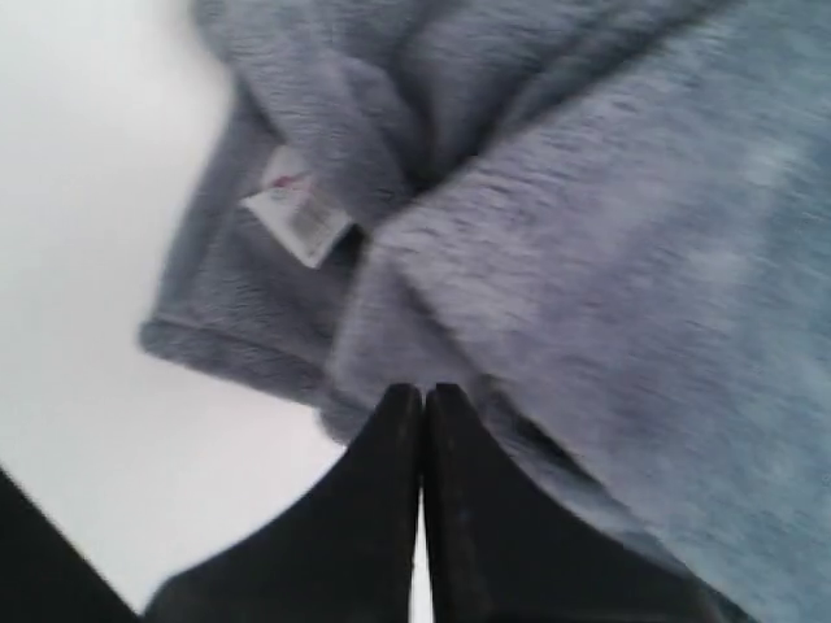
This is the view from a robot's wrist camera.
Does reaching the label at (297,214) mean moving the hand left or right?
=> Left.
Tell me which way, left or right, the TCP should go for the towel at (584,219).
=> Right.
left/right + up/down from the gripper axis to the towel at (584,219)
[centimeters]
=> Right by 3.0 centimeters, up by 4.3 centimeters.
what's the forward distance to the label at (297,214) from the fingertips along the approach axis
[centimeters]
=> 12.1 centimeters.
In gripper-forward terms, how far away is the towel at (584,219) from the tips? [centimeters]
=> 1.5 centimeters.
